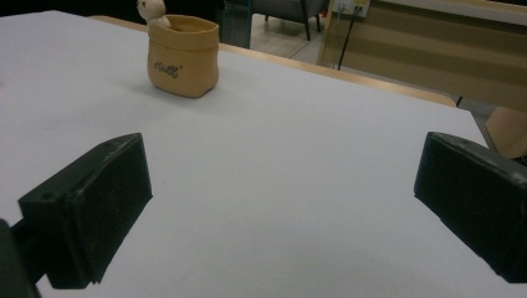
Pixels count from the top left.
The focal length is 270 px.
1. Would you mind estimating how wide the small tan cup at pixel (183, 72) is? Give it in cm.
Around 7.9 centimetres across.
